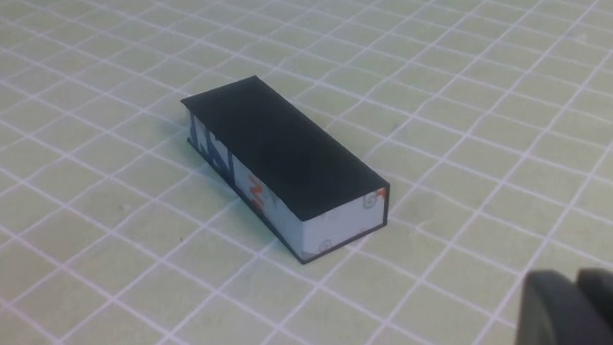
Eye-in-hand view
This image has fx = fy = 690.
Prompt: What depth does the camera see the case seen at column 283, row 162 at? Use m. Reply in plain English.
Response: From where the picture was taken, the case seen at column 283, row 162 is about 0.448 m away.

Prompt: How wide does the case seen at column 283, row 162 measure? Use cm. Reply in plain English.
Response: The width across the case seen at column 283, row 162 works out to 7.4 cm.

